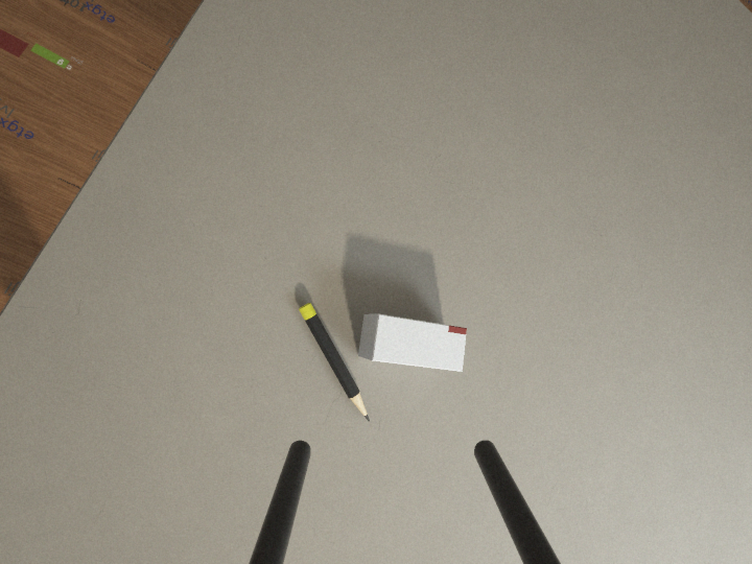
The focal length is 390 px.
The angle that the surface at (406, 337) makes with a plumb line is 90°.
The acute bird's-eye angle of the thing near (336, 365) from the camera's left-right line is 60°.
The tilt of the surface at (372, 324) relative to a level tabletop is 89°.
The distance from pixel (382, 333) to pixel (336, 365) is 5 cm.
